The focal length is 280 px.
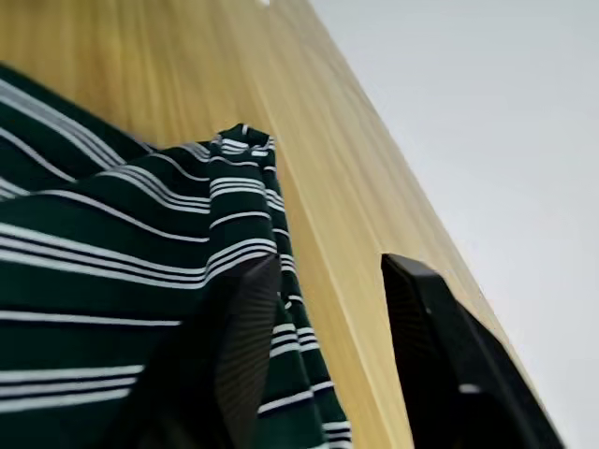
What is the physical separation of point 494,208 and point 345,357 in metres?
0.529

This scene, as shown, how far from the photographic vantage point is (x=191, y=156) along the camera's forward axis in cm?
19.2

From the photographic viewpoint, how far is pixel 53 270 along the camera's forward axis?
0.104 meters

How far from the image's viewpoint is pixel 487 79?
56.7 centimetres

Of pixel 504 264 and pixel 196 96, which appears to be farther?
pixel 504 264

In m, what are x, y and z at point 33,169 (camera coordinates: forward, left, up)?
(0.133, 0.127, 0.033)

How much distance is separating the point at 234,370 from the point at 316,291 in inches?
7.04

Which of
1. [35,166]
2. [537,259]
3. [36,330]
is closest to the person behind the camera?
[36,330]

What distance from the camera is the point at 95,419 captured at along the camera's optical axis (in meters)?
0.106

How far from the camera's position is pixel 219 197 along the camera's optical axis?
0.600ft

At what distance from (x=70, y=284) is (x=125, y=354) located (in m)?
0.034

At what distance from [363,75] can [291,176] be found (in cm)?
54.1

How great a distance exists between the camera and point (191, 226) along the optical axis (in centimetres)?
16.3

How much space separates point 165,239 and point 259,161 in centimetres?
11.6

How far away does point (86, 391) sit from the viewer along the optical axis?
0.107 meters

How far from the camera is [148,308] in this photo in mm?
124

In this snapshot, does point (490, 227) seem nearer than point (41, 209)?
No

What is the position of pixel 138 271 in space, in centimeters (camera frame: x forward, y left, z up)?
(12.7, 7.3, -1.5)

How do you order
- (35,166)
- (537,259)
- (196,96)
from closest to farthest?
(35,166) → (196,96) → (537,259)

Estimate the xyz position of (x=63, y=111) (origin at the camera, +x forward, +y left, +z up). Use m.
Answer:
(0.151, 0.128, 0.068)

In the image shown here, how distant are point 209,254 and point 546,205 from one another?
0.638 meters

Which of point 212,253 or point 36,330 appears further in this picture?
point 212,253

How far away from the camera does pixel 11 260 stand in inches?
3.76
